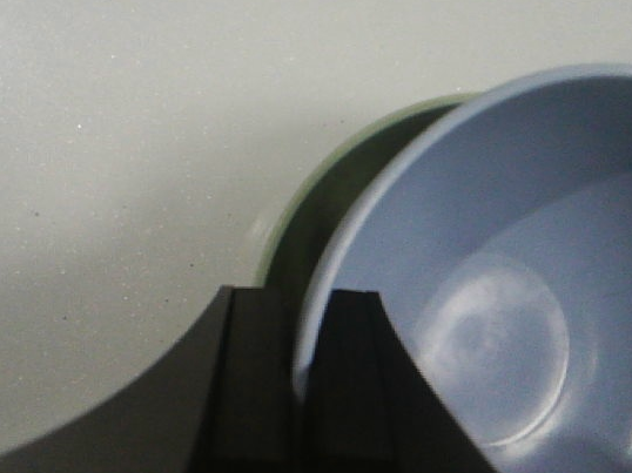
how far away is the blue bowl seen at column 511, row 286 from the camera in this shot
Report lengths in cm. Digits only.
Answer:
17.0
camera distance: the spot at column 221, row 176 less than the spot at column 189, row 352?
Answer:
no
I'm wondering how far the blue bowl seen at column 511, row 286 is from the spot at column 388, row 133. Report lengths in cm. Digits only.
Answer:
6.0
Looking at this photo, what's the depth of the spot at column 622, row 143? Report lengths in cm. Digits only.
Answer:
14.6
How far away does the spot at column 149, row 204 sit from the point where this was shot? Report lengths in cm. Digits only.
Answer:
19.4
